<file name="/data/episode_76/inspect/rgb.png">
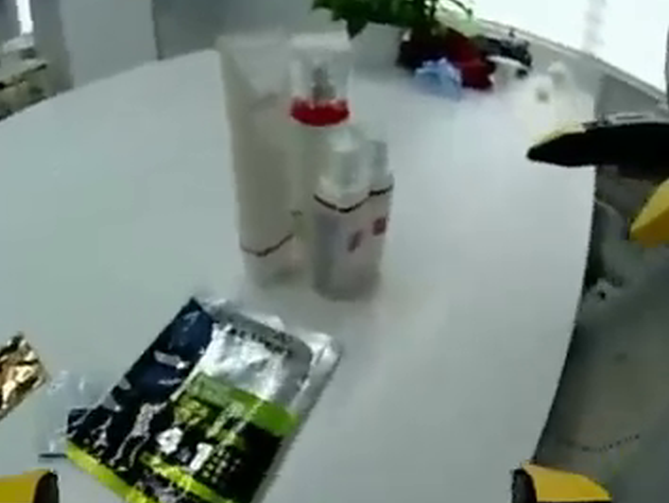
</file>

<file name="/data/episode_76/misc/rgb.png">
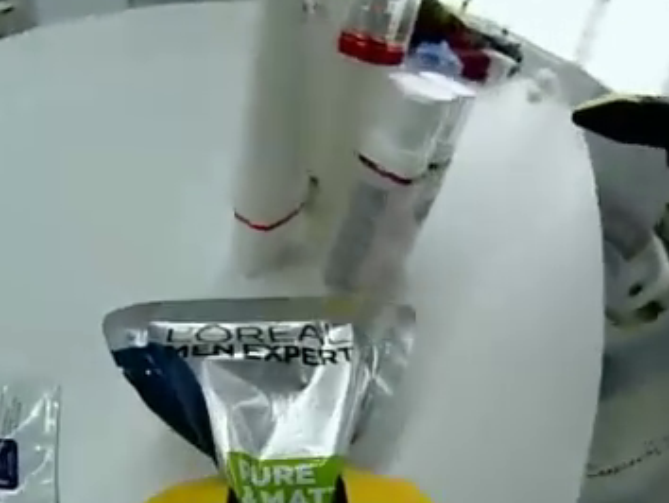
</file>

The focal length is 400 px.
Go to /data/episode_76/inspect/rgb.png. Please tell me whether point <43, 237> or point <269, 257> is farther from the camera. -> point <43, 237>
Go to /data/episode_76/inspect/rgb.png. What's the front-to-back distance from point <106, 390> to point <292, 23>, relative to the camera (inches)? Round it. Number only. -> 88
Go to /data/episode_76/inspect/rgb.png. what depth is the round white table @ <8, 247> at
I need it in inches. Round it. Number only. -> 13
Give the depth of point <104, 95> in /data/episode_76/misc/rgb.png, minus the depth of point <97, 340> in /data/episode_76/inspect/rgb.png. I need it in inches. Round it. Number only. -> 5
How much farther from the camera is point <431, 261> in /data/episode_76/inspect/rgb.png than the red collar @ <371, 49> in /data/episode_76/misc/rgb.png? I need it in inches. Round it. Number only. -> 7
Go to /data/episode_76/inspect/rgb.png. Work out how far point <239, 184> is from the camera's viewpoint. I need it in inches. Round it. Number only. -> 10
